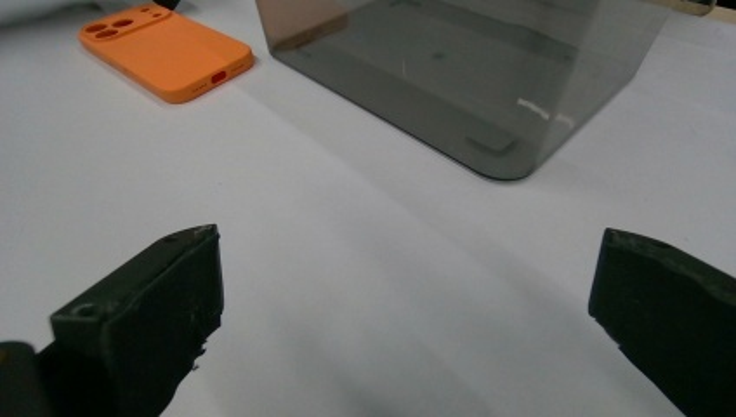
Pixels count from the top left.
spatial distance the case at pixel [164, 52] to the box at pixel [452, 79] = 21.4 cm
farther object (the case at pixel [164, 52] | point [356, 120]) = the case at pixel [164, 52]
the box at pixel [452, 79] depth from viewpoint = 25.7 cm
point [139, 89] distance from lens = 27.2 cm
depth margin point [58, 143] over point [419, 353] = 9.7 cm
